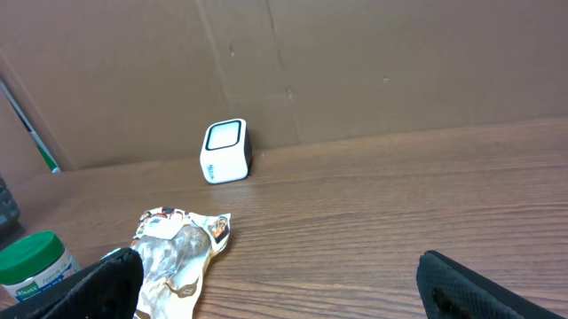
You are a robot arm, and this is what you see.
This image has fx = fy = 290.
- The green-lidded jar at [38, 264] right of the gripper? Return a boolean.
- False
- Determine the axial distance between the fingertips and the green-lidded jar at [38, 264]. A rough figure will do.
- 17 cm
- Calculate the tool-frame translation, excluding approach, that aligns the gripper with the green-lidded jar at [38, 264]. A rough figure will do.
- 28 cm to the left, then 18 cm down
